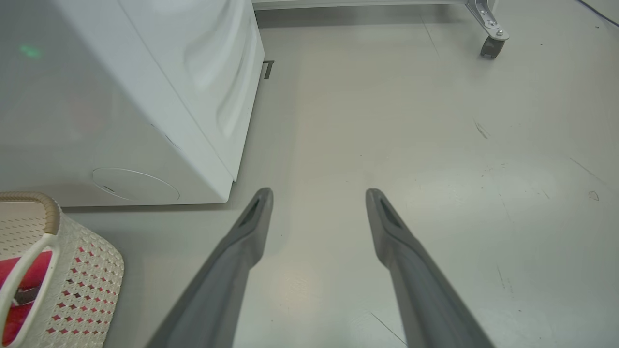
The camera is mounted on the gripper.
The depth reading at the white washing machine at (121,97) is 20.7 cm.
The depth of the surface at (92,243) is 31.5 cm.
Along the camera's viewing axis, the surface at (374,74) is 60.5 cm out.
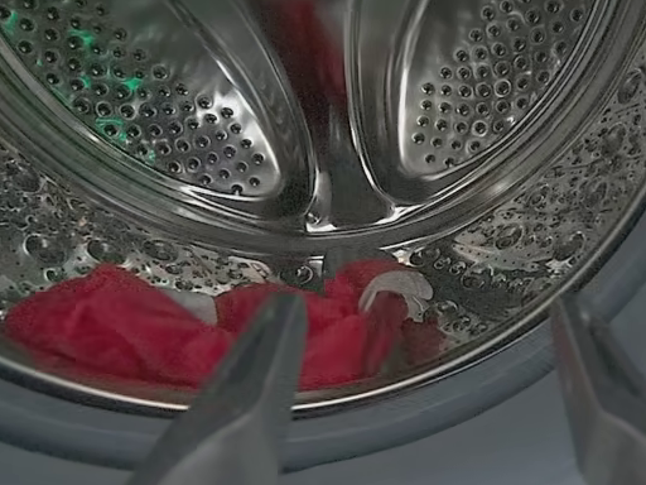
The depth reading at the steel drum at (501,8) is 44.8 cm.
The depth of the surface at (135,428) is 25.9 cm.
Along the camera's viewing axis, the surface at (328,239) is 55.3 cm out.
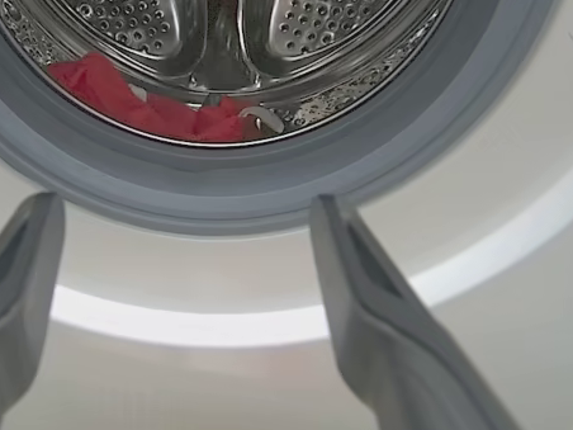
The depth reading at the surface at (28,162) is 34.3 cm.
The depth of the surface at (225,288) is 40.3 cm.
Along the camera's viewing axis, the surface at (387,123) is 34.6 cm out.
